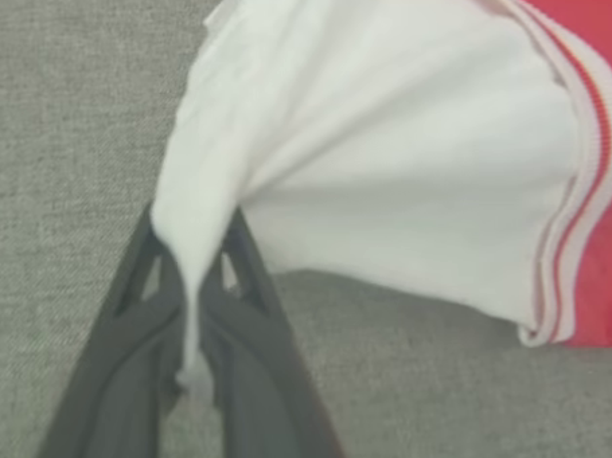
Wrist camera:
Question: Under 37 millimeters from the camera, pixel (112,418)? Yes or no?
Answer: no

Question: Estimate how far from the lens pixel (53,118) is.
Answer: 7.0 inches

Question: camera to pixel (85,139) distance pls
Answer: 7.0 inches

